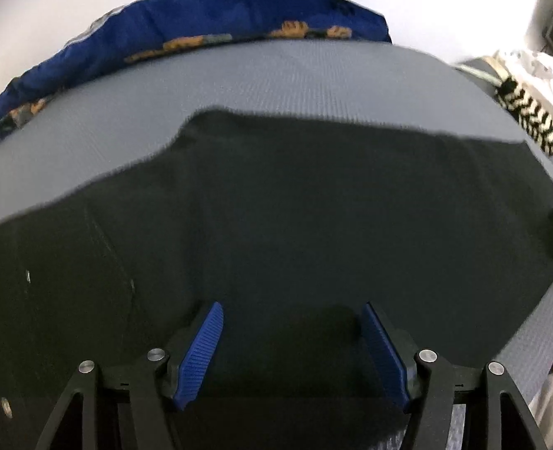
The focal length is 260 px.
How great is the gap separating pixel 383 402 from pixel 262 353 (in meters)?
0.066

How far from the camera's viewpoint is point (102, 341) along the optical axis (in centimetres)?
10.3

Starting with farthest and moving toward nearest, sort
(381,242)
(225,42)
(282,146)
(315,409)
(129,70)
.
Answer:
(225,42)
(129,70)
(282,146)
(381,242)
(315,409)

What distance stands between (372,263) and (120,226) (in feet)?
0.505

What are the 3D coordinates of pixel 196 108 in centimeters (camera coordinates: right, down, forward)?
(-8.1, -11.8, 23.0)

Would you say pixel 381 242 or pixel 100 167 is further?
pixel 100 167

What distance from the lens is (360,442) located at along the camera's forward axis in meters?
0.083

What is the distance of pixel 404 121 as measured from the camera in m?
0.245

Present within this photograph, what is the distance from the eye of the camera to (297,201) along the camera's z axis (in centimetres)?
15.9

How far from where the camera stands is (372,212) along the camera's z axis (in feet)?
0.535

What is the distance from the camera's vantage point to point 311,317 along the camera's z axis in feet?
0.398

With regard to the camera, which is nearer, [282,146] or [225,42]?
[282,146]

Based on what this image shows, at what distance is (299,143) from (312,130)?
0.069 feet

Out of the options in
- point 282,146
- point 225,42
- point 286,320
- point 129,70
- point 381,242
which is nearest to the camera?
point 286,320

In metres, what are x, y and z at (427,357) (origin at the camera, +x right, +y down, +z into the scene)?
(0.049, 0.043, 0.065)

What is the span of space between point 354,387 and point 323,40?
516mm

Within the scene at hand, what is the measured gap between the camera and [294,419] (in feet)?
0.299

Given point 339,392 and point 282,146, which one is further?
point 282,146

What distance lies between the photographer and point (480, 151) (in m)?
0.235

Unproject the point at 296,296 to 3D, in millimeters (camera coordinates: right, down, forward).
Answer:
(10, 37, 127)

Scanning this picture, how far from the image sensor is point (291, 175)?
0.169m

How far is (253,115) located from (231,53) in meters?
0.223

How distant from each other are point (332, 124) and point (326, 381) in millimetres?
193
